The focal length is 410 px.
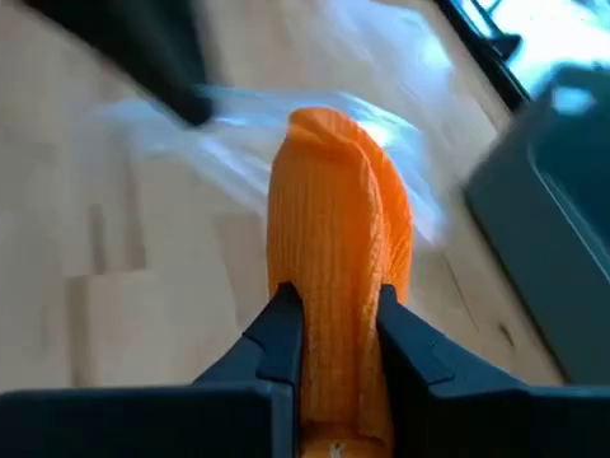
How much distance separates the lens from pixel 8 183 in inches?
8.83

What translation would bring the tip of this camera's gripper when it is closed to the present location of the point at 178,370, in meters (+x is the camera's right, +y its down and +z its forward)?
(-0.072, 0.054, 0.099)

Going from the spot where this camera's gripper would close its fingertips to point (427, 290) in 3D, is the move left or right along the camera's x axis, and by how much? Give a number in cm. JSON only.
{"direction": "right", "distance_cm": 8.3}

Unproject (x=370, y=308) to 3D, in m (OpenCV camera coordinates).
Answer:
(0.014, 0.017, 0.086)

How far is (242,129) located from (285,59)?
0.113 m

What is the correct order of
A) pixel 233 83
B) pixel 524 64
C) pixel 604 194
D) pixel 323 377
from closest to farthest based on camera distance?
1. pixel 323 377
2. pixel 233 83
3. pixel 604 194
4. pixel 524 64

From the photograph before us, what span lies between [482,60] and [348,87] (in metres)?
0.260

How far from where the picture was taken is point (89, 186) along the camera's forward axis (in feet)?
0.798

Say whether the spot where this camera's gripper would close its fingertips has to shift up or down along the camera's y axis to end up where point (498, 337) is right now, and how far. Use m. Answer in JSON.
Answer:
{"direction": "down", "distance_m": 0.062}

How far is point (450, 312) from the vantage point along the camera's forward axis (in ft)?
0.995

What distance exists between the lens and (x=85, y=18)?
11.9 cm

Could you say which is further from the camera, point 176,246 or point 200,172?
point 200,172

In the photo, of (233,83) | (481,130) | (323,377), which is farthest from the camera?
(481,130)

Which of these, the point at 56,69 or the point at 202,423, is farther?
the point at 56,69

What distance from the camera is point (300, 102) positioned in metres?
0.364

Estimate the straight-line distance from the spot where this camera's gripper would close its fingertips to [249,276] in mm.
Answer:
151

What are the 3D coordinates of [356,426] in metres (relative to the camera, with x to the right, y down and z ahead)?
(0.010, 0.037, 0.076)

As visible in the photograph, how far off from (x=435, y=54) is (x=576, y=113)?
19.5 cm

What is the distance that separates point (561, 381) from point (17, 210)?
381mm

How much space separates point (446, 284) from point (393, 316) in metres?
0.251

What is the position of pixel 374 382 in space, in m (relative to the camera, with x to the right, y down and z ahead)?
(0.013, 0.029, 0.078)

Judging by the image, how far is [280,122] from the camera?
34.1 cm

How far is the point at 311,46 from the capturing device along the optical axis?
419 millimetres

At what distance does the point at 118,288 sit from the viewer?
0.717 feet

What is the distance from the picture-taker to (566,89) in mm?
343

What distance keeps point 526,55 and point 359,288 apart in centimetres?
63.5

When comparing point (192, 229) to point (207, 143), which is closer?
point (192, 229)
